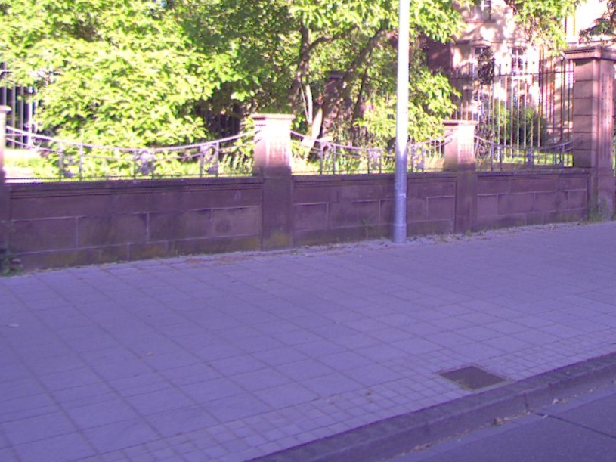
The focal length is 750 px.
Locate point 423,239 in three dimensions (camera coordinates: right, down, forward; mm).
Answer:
(1464, 113, 9457)

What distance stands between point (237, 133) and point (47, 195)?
2114mm

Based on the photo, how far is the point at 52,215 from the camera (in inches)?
298

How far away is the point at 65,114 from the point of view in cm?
1213

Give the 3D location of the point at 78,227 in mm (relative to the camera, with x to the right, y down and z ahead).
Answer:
(-2192, -50, 7740)

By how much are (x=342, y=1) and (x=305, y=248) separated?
2.76 m

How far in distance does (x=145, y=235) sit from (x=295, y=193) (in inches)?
70.6

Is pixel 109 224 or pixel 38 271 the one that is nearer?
pixel 38 271

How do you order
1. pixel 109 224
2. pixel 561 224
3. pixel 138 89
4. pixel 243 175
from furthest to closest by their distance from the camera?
pixel 561 224, pixel 138 89, pixel 243 175, pixel 109 224

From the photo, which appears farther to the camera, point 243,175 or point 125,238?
point 243,175

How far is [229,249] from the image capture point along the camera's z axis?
337 inches

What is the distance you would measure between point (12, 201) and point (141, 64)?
3.59 meters

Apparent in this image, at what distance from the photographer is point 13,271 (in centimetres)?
739

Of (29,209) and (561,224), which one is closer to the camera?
(29,209)

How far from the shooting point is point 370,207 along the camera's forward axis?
9520mm

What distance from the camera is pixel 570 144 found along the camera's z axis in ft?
40.8

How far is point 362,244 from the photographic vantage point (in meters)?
8.99

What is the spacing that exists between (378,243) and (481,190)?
7.38 ft

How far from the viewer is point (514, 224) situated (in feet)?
35.8

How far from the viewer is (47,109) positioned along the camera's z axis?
12316 millimetres

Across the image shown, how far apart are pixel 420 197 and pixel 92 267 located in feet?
14.0

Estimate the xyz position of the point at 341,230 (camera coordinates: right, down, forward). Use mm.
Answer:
(426, -7, 9345)

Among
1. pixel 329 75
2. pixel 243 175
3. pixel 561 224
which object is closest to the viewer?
pixel 243 175
